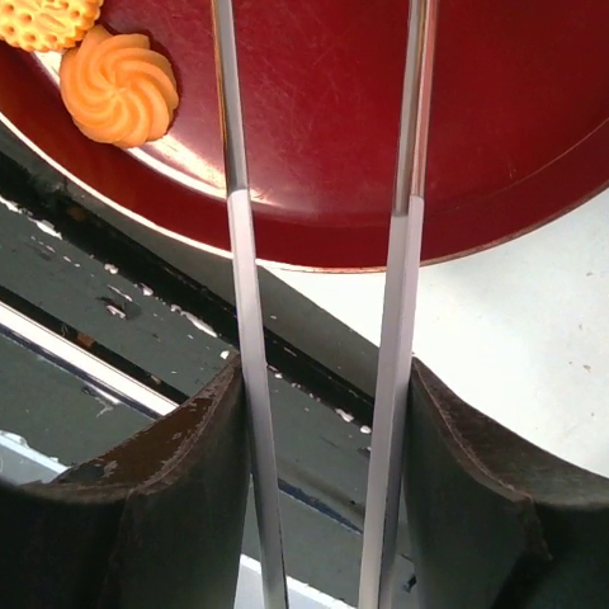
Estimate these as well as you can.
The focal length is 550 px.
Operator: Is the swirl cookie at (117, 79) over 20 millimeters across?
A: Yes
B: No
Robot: A
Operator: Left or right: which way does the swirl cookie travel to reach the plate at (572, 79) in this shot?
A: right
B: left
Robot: A
